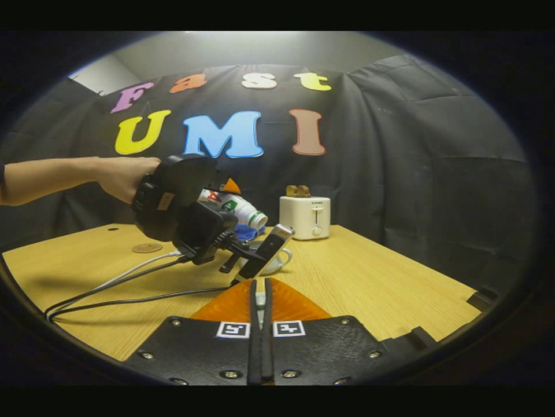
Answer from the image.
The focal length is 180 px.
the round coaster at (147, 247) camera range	401 mm
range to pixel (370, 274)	300 mm
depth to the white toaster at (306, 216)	566 mm
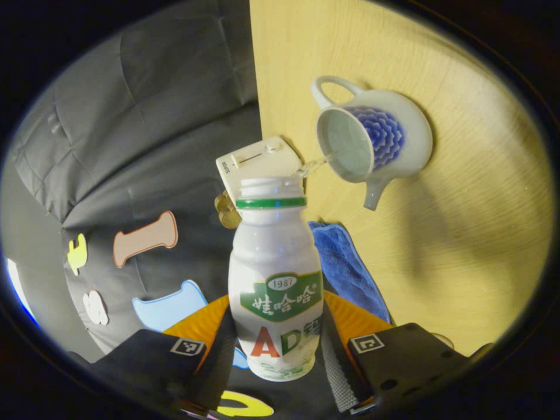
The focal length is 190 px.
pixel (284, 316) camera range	85 mm
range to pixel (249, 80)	491 mm
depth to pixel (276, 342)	85 mm
